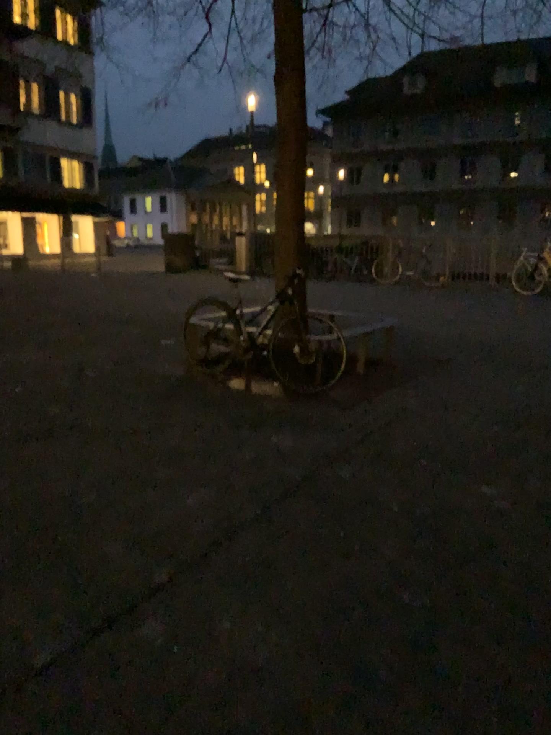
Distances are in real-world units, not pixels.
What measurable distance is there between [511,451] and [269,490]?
1676 millimetres

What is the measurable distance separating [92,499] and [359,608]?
145 centimetres

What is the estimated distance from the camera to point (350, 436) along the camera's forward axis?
4059 millimetres

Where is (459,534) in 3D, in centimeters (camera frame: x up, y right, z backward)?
(-79, 83, -276)

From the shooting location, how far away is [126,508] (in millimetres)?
2900

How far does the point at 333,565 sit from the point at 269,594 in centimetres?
33

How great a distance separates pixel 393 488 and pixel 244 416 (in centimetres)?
145

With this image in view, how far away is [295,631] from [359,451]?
6.09ft

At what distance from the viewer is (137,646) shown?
1945 millimetres

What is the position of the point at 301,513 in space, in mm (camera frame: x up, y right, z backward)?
(-735, 128, -2912)

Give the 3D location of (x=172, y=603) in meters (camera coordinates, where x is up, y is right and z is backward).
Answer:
(-0.86, -0.36, -2.17)

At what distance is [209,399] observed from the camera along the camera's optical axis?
4.78m

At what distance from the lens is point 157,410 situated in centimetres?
444

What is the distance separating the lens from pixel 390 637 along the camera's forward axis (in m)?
2.02

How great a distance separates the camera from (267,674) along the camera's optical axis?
183 centimetres

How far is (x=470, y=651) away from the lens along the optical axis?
196 cm

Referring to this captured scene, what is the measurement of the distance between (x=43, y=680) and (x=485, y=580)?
1.60 metres

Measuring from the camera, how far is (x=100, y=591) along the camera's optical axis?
7.32 ft
